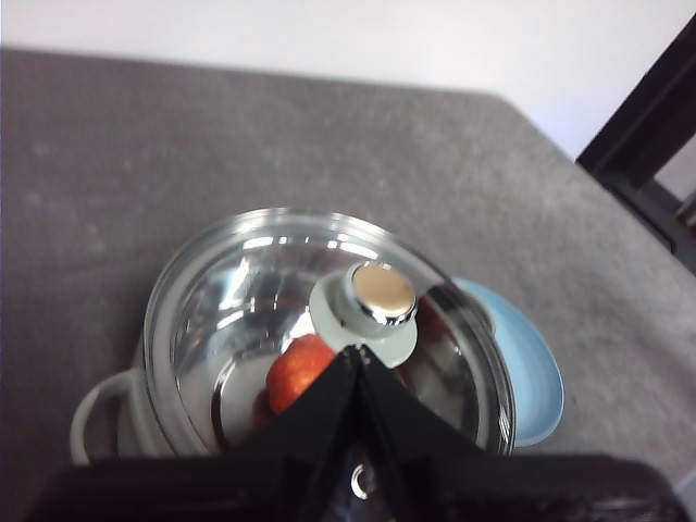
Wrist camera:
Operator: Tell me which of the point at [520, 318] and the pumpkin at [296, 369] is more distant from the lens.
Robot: the point at [520, 318]
